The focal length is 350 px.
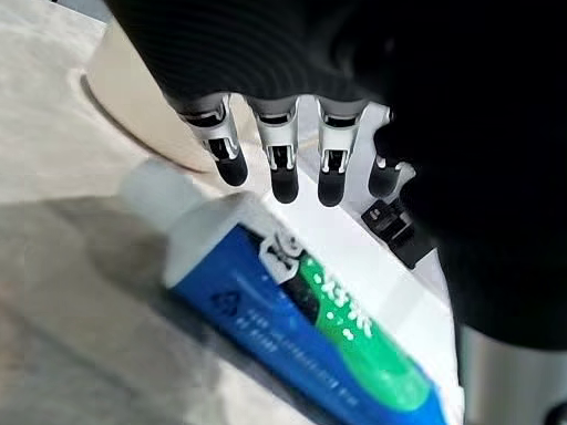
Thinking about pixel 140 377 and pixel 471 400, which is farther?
pixel 140 377

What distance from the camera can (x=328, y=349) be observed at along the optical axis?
0.483ft

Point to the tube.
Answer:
(320, 322)

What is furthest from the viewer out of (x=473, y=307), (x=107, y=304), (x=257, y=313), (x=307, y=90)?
(x=257, y=313)

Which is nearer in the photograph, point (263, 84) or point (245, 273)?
point (263, 84)

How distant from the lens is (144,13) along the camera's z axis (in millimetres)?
69

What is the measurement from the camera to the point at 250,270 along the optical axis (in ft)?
0.482

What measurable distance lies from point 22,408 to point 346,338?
0.367 ft

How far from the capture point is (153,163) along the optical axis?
16.5cm

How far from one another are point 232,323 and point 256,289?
0.66 inches

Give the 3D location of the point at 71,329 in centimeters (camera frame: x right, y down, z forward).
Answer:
(-5.7, 3.2, 9.6)

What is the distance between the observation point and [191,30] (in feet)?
0.229

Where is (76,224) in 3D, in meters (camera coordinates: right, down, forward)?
(-0.068, 0.004, 0.123)

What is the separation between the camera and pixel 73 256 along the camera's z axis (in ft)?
0.373

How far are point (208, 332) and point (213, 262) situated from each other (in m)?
0.028

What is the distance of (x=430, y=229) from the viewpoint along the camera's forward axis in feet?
0.196

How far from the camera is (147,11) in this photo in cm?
6.9

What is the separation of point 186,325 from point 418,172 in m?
0.097
